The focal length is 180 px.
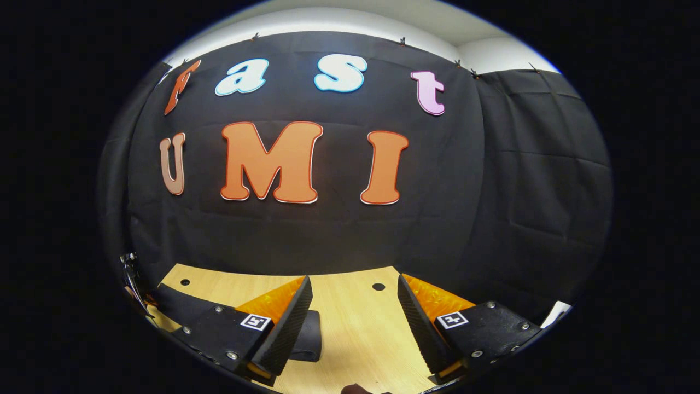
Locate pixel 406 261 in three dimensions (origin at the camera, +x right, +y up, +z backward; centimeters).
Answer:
(27.5, -33.6, -79.5)

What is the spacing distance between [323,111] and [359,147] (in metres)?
0.183

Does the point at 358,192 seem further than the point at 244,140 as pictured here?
Yes

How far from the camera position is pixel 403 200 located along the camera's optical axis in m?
0.676

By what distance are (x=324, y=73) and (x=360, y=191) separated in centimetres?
51.4

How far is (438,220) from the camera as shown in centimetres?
73.0

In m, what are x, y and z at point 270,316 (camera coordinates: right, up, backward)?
(-0.048, -0.077, -0.075)

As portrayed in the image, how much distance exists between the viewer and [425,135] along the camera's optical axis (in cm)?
60.7

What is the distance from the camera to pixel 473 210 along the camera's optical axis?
2.424 feet

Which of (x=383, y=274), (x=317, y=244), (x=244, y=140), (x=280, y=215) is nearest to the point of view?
(x=244, y=140)

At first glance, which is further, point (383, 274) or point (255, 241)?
point (383, 274)

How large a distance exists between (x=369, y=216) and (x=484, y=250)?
2.088 ft

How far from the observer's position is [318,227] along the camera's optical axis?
62.1 cm

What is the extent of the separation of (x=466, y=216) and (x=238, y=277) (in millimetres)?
1137

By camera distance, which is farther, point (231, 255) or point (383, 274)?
point (383, 274)

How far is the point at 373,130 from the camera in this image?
55.2 centimetres

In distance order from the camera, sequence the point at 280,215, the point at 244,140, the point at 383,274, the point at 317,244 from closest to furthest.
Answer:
the point at 244,140
the point at 280,215
the point at 317,244
the point at 383,274

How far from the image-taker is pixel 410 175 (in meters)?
0.646

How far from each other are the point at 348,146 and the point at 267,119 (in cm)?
29.0

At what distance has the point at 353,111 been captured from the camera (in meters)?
0.515

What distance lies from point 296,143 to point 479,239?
3.084 feet

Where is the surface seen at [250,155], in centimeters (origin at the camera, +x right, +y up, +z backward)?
(-32.1, 17.1, -47.1)

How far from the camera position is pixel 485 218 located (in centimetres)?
66.9
